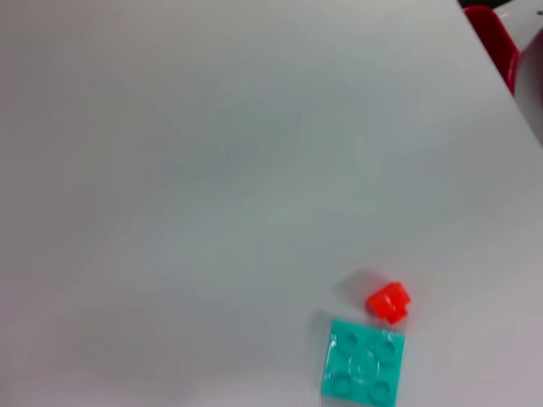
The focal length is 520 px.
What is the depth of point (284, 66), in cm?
25.0
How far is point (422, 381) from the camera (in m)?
0.223
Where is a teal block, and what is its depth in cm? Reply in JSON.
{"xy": [365, 370], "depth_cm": 21.5}
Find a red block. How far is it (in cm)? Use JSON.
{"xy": [388, 300], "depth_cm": 21.7}
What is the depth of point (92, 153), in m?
0.249
